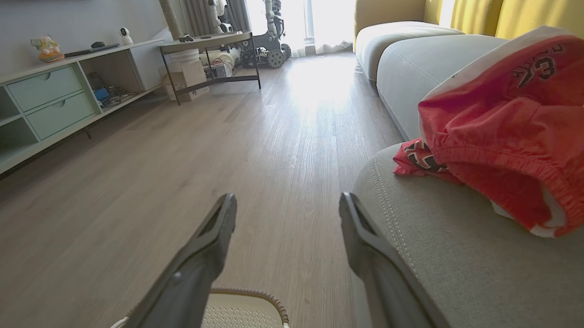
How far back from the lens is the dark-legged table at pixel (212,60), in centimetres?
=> Roughly 281.1 centimetres.
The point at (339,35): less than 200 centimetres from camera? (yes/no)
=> No
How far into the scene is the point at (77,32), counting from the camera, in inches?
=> That's 73.5 inches.
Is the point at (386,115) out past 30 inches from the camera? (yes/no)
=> Yes
